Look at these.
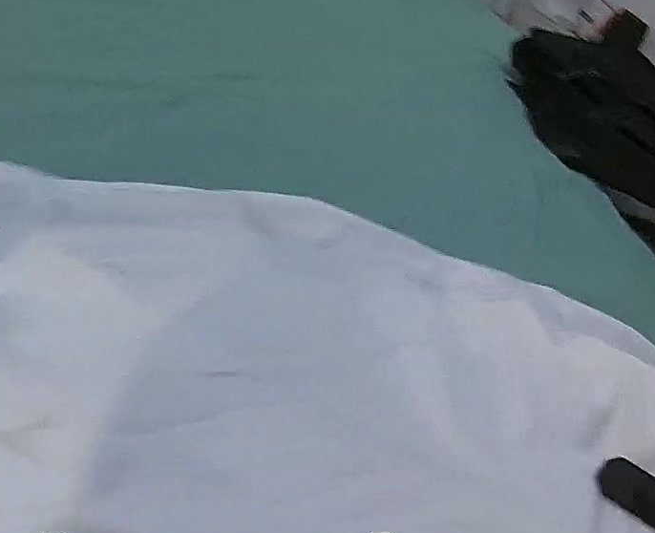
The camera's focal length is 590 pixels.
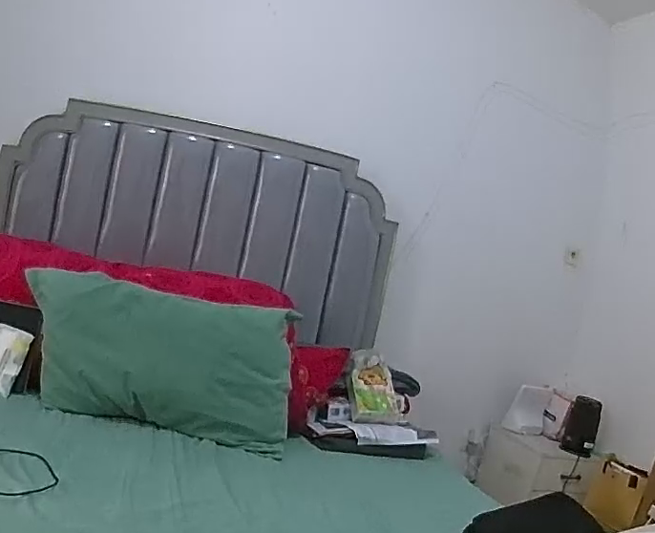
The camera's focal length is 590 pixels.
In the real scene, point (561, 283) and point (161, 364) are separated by 1987 millimetres, point to point.
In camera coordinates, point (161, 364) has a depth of 1330 millimetres.
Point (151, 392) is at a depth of 1313 millimetres.
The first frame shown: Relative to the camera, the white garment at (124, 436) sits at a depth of 147 millimetres.
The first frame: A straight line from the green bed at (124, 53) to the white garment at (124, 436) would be 311 millimetres long.
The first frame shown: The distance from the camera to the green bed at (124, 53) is 374 millimetres.
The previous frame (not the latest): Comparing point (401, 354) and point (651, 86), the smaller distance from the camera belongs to point (401, 354).
